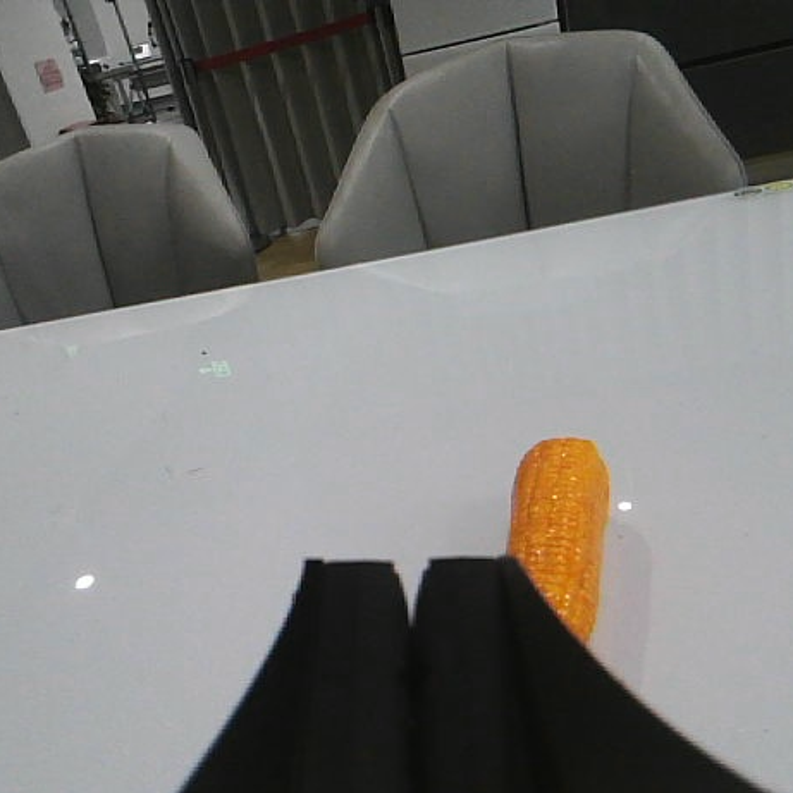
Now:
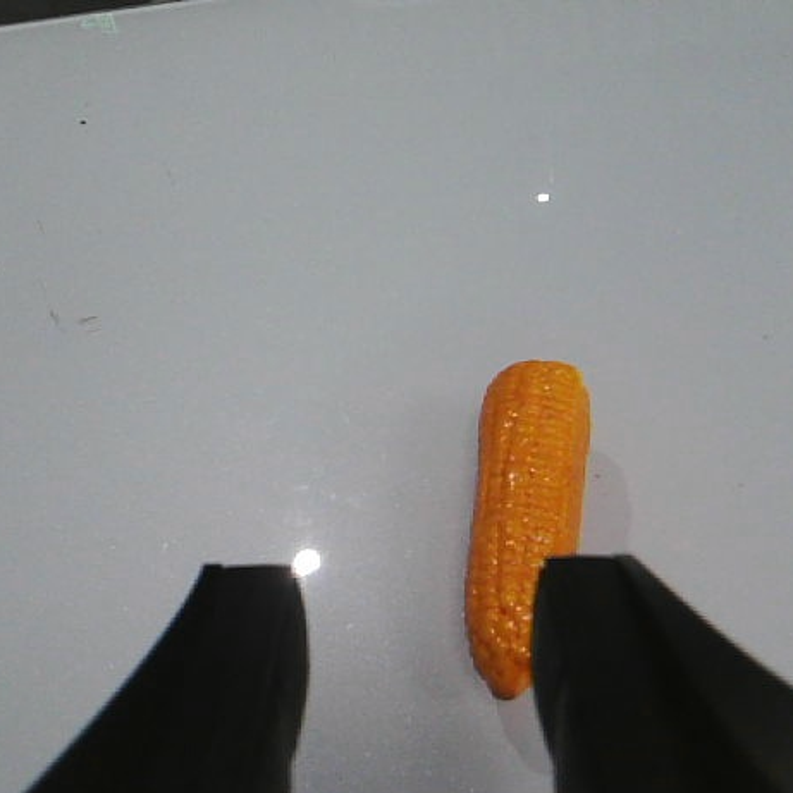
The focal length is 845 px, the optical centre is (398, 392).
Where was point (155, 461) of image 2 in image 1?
[244, 555]
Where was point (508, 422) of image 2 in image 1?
[534, 475]
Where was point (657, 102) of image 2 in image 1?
[667, 299]
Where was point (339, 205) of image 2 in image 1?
[405, 383]
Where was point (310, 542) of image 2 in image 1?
hidden
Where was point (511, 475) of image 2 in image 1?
[536, 506]
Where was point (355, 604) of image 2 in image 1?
hidden
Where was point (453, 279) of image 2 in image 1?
[498, 420]
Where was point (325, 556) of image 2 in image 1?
hidden
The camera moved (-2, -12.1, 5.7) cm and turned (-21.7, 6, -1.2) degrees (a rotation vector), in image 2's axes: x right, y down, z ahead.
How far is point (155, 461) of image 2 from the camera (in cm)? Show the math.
Same point in image 1: (244, 555)
Lens distortion: small
Without the rotation = (244, 555) rotated by (21.7, -6, 1.2) degrees = (149, 226)
Parallax in y = 226 - 461 = -235 px
Pixels from centre = 226 - 392 = -166 px
Depth = (focal length × move down - pixels from centre × move ahead) / parallax = (845 × (-12.1) - (-166) × 5.7) / (-235) = (-10224.5 - (-946.2)) / (-235) = -9278.3 / (-235) = 39.5 cm
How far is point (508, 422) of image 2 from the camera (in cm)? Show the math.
Same point in image 1: (534, 475)
Lens distortion: small
Without the rotation = (534, 475) rotated by (21.7, -6, 1.2) degrees = (448, 151)
Parallax in y = 151 - 422 = -271 px
Pixels from centre = 151 - 392 = -241 px
Depth = (focal length × move down - pixels from centre × move ahead) / parallax = (845 × (-12.1) - (-241) × 5.7) / (-271) = (-10224.5 - (-1373.7)) / (-271) = -8850.8 / (-271) = 32.7 cm
